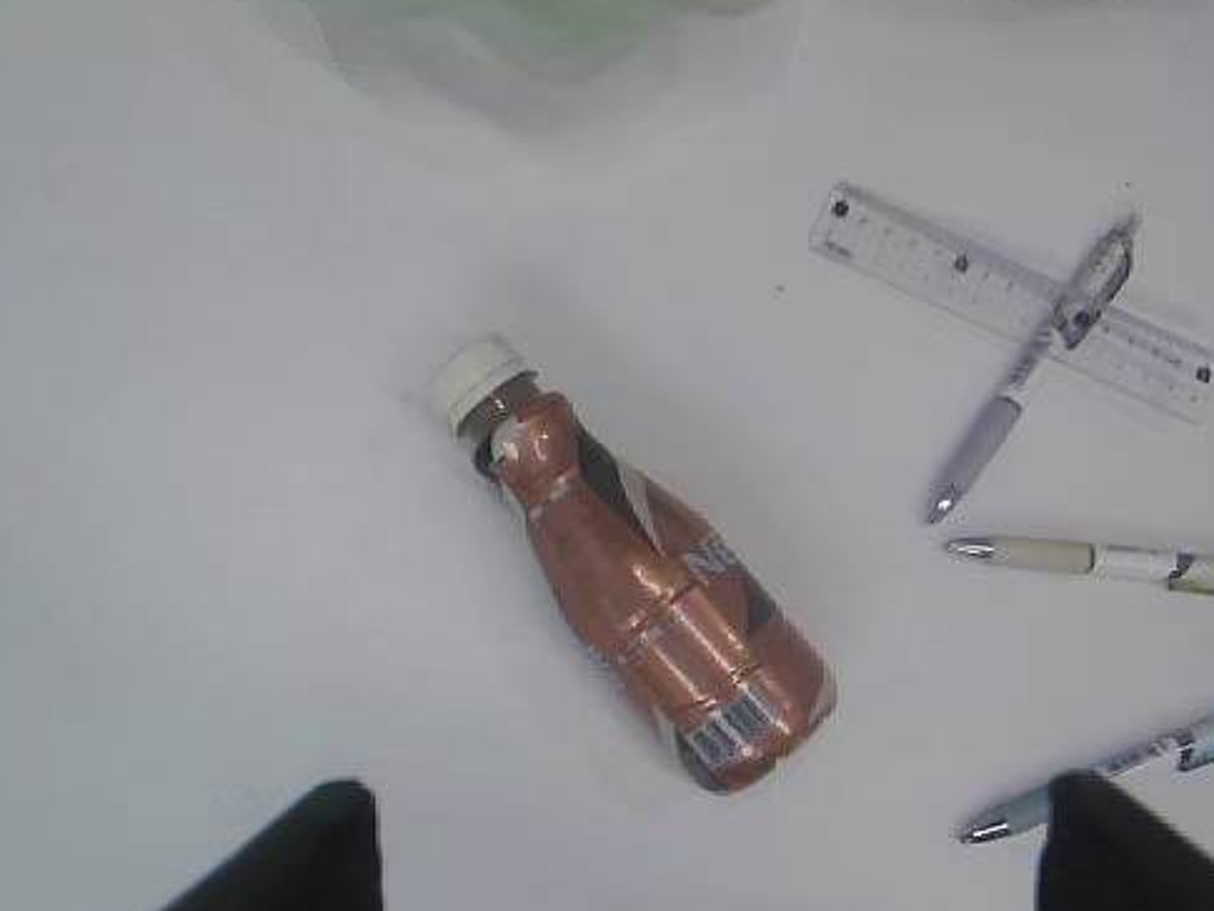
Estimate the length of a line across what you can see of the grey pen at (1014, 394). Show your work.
True size ≈ 14.5 cm
Opposite edges: (926, 516), (1138, 224)
Size in the image = √((1138 - 926)² + (516 - 224)²) = 361 px
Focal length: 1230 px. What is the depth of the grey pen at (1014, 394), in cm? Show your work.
Depth = focal length · true size / size in the image = 1230 · 14.5 / 361 = 49.4 cm
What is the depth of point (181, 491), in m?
0.409
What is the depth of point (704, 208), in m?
0.452
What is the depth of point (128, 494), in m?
0.406
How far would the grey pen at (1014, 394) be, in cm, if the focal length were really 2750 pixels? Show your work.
Depth = focal length · true size / size in the image = 2750 · 14.5 / 361 = 110.5 cm
